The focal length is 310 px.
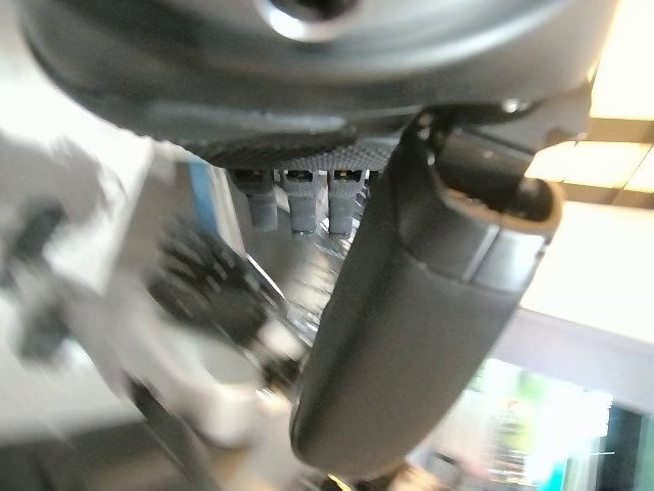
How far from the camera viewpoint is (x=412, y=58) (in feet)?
0.135

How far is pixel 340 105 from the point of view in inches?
2.06

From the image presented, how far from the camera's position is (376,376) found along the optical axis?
0.223 ft

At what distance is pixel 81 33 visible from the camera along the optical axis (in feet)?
0.141

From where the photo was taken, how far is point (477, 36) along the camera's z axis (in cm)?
3.8

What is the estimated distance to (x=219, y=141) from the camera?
68 millimetres

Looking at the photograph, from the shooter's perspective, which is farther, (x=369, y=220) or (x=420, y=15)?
(x=369, y=220)

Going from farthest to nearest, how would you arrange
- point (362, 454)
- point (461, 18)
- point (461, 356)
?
point (362, 454)
point (461, 356)
point (461, 18)

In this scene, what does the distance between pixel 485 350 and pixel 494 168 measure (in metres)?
0.035

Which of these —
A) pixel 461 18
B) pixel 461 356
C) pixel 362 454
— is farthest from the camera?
pixel 362 454

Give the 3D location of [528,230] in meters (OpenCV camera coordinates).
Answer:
(0.030, -0.005, 0.049)

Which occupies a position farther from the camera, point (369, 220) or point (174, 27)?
point (369, 220)

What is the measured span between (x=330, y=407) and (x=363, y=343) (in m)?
0.027

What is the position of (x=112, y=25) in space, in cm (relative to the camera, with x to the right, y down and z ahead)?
(-3.1, -3.2, 4.2)

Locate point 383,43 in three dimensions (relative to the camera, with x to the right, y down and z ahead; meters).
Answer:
(0.006, -0.028, 0.040)

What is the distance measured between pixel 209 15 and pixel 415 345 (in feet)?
0.200

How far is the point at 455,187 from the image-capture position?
0.054 m

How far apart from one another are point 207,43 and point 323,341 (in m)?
0.064

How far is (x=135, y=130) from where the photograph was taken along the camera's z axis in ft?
0.209

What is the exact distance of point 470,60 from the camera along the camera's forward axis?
0.040 metres

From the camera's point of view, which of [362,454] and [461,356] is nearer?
[461,356]
